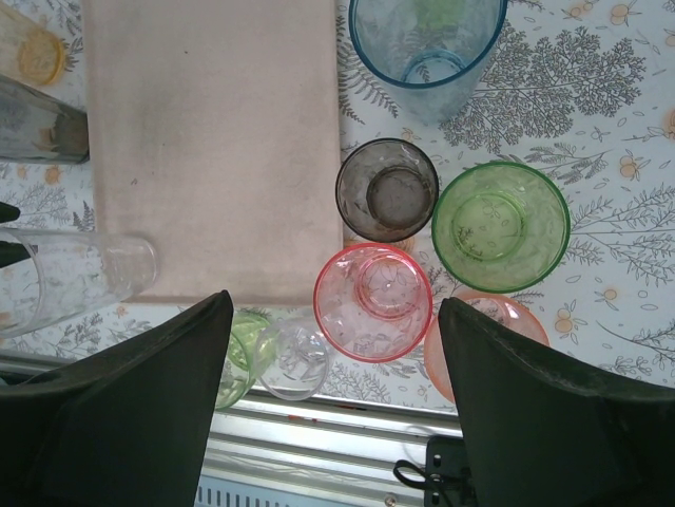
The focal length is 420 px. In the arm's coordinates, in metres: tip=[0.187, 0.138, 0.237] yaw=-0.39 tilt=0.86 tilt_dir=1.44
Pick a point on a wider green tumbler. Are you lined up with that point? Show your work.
Wider green tumbler: pixel (501, 225)
Spot straight below the gripper: (403, 266)
Error right in the image ~ 0.074 m
Error up in the image ~ 0.033 m
Image right, in the arm's axes = (cos(yaw), sin(yaw)) = (cos(-0.39), sin(-0.39)) = (0.925, -0.380)
Image up, in the arm's axes = (-sin(yaw), cos(yaw)) = (0.380, 0.925)
Move = error right * image right + error up * image up = 0.074 * (0.925, -0.380) + 0.033 * (0.380, 0.925) = (0.081, 0.002) m
Goal = tip + move = (0.187, 0.138) + (0.081, 0.002) = (0.268, 0.140) m
Length of the move = sqrt(0.081**2 + 0.002**2) = 0.081 m
Lined up (within 0.02 m)? 0.081 >= 0.02, so no
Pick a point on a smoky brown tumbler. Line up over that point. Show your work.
Smoky brown tumbler: pixel (386, 191)
Spot straight below the gripper: (403, 266)
Error right in the image ~ -0.021 m
Error up in the image ~ 0.063 m
Image right, in the arm's axes = (cos(yaw), sin(yaw)) = (cos(-0.39), sin(-0.39)) = (0.925, -0.380)
Image up, in the arm's axes = (-sin(yaw), cos(yaw)) = (0.380, 0.925)
Move = error right * image right + error up * image up = -0.021 * (0.925, -0.380) + 0.063 * (0.380, 0.925) = (0.005, 0.066) m
Goal = tip + move = (0.187, 0.138) + (0.005, 0.066) = (0.192, 0.204) m
Length of the move = sqrt(0.005**2 + 0.066**2) = 0.066 m
Lined up already (within 0.02 m)? 0.066 >= 0.02, so no
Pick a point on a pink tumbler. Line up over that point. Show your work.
Pink tumbler: pixel (373, 303)
Spot straight below the gripper: (403, 266)
Error right in the image ~ -0.031 m
Error up in the image ~ -0.035 m
Image right, in the arm's axes = (cos(yaw), sin(yaw)) = (cos(-0.39), sin(-0.39)) = (0.925, -0.380)
Image up, in the arm's axes = (-sin(yaw), cos(yaw)) = (0.380, 0.925)
Move = error right * image right + error up * image up = -0.031 * (0.925, -0.380) + (-0.035) * (0.380, 0.925) = (-0.042, -0.021) m
Goal = tip + move = (0.187, 0.138) + (-0.042, -0.021) = (0.145, 0.117) m
Length of the move = sqrt((-0.042)**2 + (-0.021)**2) = 0.047 m
Lined up already (within 0.02 m)? 0.047 >= 0.02, so no
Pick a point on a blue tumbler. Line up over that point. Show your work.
Blue tumbler: pixel (426, 49)
Spot straight below the gripper: (403, 266)
Error right in the image ~ 0.012 m
Error up in the image ~ 0.183 m
Image right, in the arm's axes = (cos(yaw), sin(yaw)) = (cos(-0.39), sin(-0.39)) = (0.925, -0.380)
Image up, in the arm's axes = (-sin(yaw), cos(yaw)) = (0.380, 0.925)
Move = error right * image right + error up * image up = 0.012 * (0.925, -0.380) + 0.183 * (0.380, 0.925) = (0.081, 0.165) m
Goal = tip + move = (0.187, 0.138) + (0.081, 0.165) = (0.268, 0.303) m
Length of the move = sqrt(0.081**2 + 0.165**2) = 0.184 m
Lined up already (within 0.02 m)? 0.184 >= 0.02, so no
